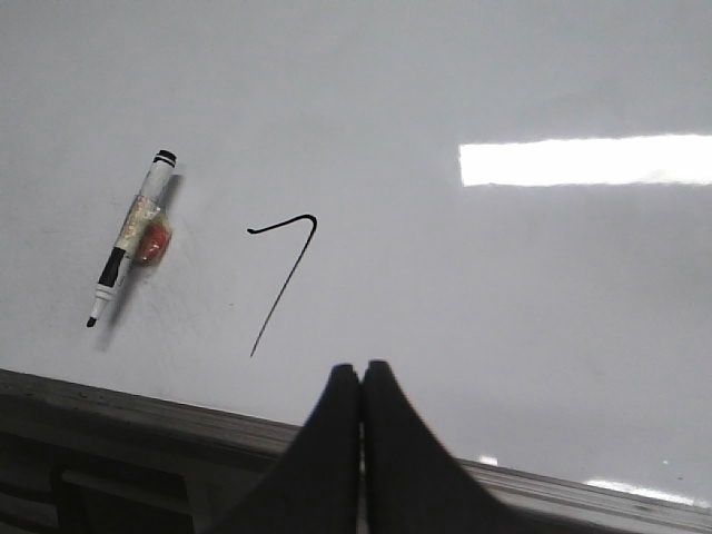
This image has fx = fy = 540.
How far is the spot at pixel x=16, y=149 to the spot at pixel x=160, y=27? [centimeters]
17.4 cm
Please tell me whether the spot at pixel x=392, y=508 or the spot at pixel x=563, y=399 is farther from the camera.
the spot at pixel x=563, y=399
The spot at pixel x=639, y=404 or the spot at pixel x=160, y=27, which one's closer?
the spot at pixel x=639, y=404
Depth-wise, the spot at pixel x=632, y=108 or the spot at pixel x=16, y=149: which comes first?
the spot at pixel x=632, y=108
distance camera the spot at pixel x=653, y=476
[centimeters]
26.3 cm
